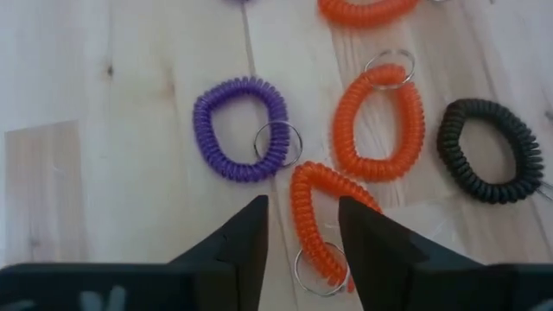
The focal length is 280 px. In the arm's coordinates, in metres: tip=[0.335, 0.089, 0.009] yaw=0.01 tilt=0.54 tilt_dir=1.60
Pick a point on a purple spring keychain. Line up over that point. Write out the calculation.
Purple spring keychain: pixel (243, 173)
Going straight down, the gripper lands at: (302, 204)
Offset right in the picture ≈ -0.027 m
Offset up in the picture ≈ 0.014 m
Picture right, in the arm's axes = (cos(yaw), sin(yaw)) = (cos(0.01), sin(0.01)) = (1.000, 0.010)
Picture up, in the arm's axes = (-sin(yaw), cos(yaw)) = (-0.010, 1.000)
Move = offset right × picture right + offset up × picture up = -0.027 × (1.000, 0.010) + 0.014 × (-0.010, 1.000) = (-0.027, 0.014) m
New position = tip + move = (0.335, 0.089) + (-0.027, 0.014) = (0.308, 0.103) m
Distance to move = √((-0.027)² + 0.014²) = 0.030 m
Lined up to begin with (within 0.02 m)? 0.030 ≥ 0.02, so no
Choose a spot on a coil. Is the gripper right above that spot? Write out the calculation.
Coil: pixel (510, 191)
Going straight down, the gripper lands at: (302, 204)
Offset right in the picture ≈ 0.098 m
Offset up in the picture ≈ 0.006 m
Picture right, in the arm's axes = (cos(yaw), sin(yaw)) = (cos(0.01), sin(0.01)) = (1.000, 0.010)
Picture up, in the arm's axes = (-sin(yaw), cos(yaw)) = (-0.010, 1.000)
Move = offset right × picture right + offset up × picture up = 0.098 × (1.000, 0.010) + 0.006 × (-0.010, 1.000) = (0.098, 0.007) m
New position = tip + move = (0.335, 0.089) + (0.098, 0.007) = (0.433, 0.096) m
Distance to move = √(0.098² + 0.007²) = 0.098 m
Lined up (within 0.02 m)? 0.098 ≥ 0.02, so no
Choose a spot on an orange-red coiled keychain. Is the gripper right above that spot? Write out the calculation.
Orange-red coiled keychain: pixel (384, 77)
Going straight down, the gripper lands at: (302, 204)
Offset right in the picture ≈ 0.044 m
Offset up in the picture ≈ 0.065 m
Picture right, in the arm's axes = (cos(yaw), sin(yaw)) = (cos(0.01), sin(0.01)) = (1.000, 0.010)
Picture up, in the arm's axes = (-sin(yaw), cos(yaw)) = (-0.010, 1.000)
Move = offset right × picture right + offset up × picture up = 0.044 × (1.000, 0.010) + 0.065 × (-0.010, 1.000) = (0.043, 0.065) m
New position = tip + move = (0.335, 0.089) + (0.043, 0.065) = (0.378, 0.154) m
Distance to move = √(0.043² + 0.065²) = 0.078 m
Lined up (within 0.02 m)? 0.078 ≥ 0.02, so no
